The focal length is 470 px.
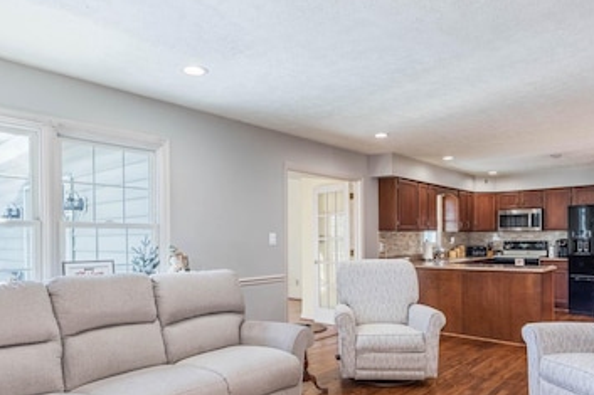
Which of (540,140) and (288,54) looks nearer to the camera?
(288,54)

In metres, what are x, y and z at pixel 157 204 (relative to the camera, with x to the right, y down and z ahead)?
(-1.16, 0.07, 3.99)

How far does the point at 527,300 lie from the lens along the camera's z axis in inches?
194

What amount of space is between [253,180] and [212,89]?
4.00 feet

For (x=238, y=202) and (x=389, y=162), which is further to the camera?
(x=389, y=162)

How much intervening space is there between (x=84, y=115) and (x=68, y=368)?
1944 millimetres

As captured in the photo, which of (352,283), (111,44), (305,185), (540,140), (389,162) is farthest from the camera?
(305,185)

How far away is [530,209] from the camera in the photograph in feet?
26.2

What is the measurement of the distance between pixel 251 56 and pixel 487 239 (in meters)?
6.99

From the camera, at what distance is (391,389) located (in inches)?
140

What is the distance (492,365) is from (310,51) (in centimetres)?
325

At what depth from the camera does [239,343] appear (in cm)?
317

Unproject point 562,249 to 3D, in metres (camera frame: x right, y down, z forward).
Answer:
(4.55, 0.90, 7.71)

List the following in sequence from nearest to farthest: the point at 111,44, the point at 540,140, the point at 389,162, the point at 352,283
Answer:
the point at 111,44
the point at 352,283
the point at 540,140
the point at 389,162

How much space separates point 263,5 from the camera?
2.43 m

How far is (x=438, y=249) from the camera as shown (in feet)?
24.4

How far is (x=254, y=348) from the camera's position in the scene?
293 centimetres

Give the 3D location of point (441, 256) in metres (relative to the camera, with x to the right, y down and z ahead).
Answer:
(2.35, 0.97, 7.40)

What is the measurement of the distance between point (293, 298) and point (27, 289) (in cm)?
653

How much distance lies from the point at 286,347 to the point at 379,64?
6.38ft

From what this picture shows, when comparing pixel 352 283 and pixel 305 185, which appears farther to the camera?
pixel 305 185

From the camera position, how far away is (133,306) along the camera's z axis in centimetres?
276

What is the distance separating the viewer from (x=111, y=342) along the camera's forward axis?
2.58 metres
